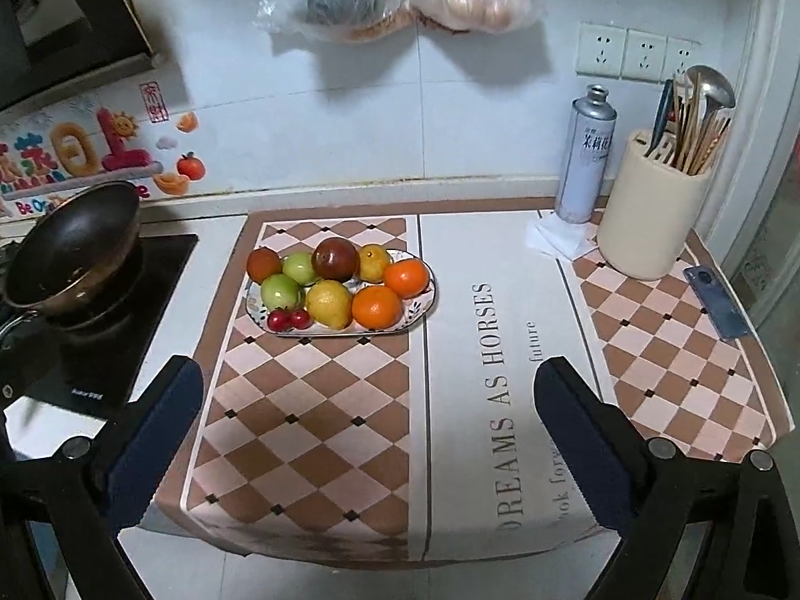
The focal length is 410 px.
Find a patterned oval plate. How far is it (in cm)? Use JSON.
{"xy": [415, 309], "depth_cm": 56.7}
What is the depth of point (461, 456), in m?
0.414
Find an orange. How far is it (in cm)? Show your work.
Location: (375, 306)
Edges: (351, 307), (402, 307)
Apparent span = 402 - 351 = 51 px
Real span ≈ 6.7 cm
Depth = focal length · real span / apparent span = 410 · 6.7 / 51 = 53.9 cm
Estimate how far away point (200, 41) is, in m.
0.570
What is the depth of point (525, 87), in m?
0.607
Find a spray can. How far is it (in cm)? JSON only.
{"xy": [593, 119], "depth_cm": 54.7}
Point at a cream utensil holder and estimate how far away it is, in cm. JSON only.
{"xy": [653, 207], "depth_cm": 48.3}
